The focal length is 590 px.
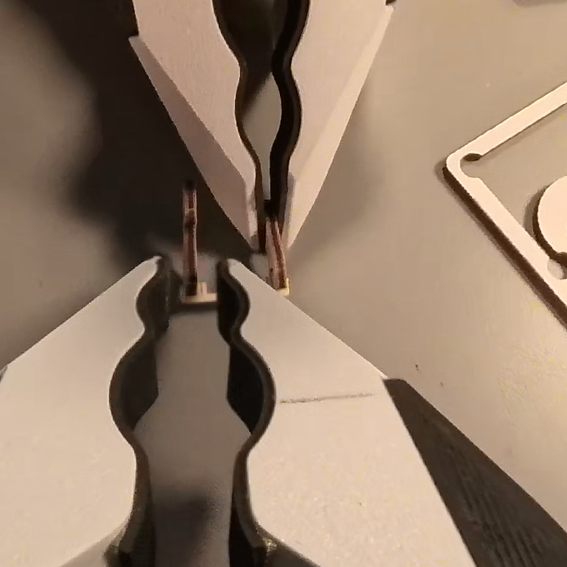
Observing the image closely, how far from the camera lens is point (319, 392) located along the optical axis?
94 millimetres

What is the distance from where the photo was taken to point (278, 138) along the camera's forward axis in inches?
6.34

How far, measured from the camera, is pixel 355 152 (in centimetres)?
18.9

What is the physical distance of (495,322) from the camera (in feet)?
0.574

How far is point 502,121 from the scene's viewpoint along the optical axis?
19.7 centimetres

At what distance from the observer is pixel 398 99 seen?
19.6 centimetres

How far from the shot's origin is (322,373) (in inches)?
3.88
